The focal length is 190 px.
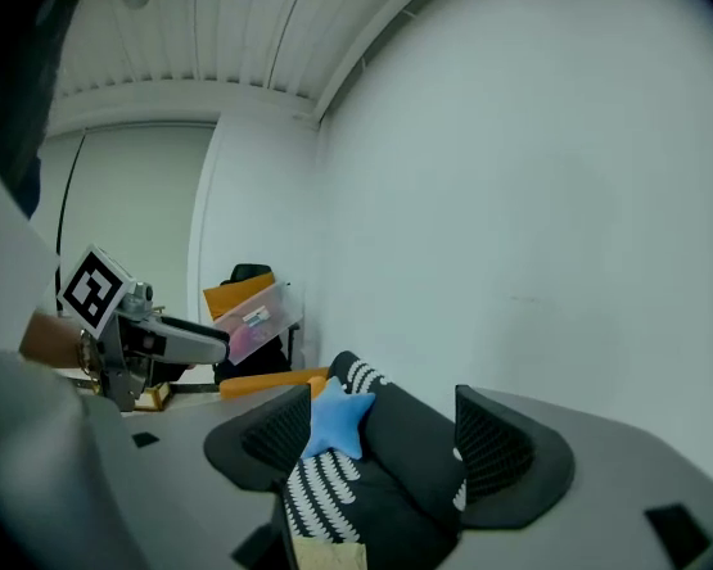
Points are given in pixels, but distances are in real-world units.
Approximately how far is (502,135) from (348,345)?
1.102 m

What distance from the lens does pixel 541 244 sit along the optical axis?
298 mm

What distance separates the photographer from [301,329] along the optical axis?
1665 millimetres

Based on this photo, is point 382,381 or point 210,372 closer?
point 382,381

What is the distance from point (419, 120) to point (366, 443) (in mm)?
1287

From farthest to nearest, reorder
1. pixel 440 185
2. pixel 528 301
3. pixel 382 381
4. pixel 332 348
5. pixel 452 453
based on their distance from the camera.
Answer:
pixel 332 348 → pixel 382 381 → pixel 440 185 → pixel 452 453 → pixel 528 301

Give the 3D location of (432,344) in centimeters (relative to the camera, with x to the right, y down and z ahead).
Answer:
(23.1, 18.4, 55.0)

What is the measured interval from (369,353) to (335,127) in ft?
6.071

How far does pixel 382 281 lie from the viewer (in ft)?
2.647

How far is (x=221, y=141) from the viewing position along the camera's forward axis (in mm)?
1366

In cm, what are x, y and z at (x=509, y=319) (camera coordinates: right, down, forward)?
(34.1, 7.5, 35.5)

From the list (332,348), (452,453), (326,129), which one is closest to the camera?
(452,453)

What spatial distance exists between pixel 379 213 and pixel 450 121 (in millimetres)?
463

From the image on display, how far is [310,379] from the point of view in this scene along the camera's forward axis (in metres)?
0.949

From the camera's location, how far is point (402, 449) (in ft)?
1.599

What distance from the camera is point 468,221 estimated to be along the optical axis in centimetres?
46.1

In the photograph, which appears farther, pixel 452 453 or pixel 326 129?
pixel 326 129

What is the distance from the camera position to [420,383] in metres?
0.575

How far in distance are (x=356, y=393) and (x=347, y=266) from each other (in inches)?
26.26

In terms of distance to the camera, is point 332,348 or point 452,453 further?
point 332,348

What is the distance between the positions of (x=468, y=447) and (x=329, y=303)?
4.243ft

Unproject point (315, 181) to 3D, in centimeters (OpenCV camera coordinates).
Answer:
(-39.6, -96.6, 170.7)

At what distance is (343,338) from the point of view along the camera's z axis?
3.671 feet
